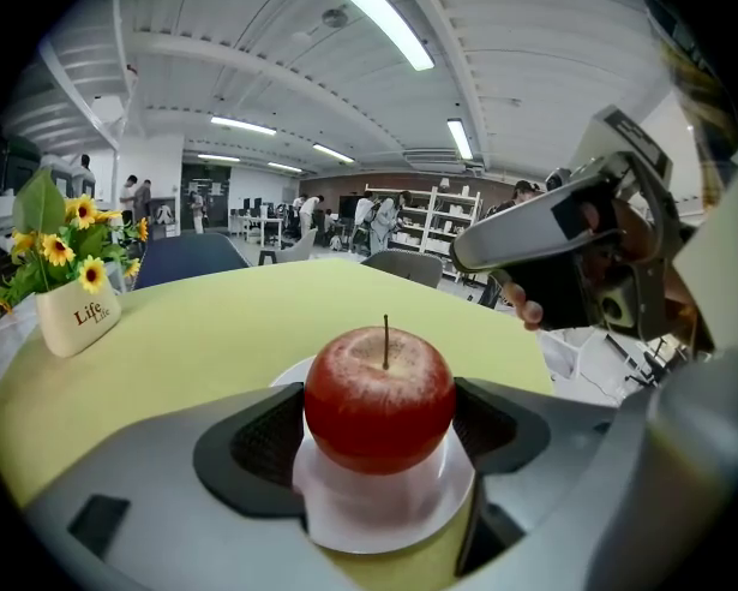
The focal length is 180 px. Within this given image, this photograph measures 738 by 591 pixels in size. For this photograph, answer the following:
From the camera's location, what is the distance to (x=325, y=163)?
4.961 m

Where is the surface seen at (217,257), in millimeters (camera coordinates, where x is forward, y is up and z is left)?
(522, 130, 525)

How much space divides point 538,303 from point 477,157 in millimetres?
4645

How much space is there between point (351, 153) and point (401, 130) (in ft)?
6.661

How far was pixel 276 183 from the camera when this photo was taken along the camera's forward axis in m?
5.304

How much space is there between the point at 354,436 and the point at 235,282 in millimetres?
360

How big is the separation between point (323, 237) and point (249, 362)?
214.55 inches

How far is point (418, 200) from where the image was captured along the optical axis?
4110 mm

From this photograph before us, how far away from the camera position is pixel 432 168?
149.02 inches

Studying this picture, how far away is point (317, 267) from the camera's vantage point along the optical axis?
0.484m

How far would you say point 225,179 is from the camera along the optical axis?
14.789 feet

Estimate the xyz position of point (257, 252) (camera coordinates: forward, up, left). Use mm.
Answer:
(3824, 991, 2608)

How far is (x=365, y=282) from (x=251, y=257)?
12.975 ft

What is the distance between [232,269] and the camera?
547 millimetres

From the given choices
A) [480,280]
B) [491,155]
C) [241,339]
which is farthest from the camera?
[480,280]

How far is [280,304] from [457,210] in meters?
4.379

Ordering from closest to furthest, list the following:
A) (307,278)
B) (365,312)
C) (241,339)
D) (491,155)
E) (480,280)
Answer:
(241,339) → (365,312) → (307,278) → (491,155) → (480,280)

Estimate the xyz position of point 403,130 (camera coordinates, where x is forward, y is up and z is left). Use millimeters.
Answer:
(2786, 3243, -656)

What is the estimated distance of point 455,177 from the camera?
3.634 metres

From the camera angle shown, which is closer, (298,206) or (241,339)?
(241,339)

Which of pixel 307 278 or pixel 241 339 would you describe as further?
pixel 307 278

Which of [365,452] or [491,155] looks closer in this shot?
[365,452]

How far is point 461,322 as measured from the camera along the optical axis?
30.5cm
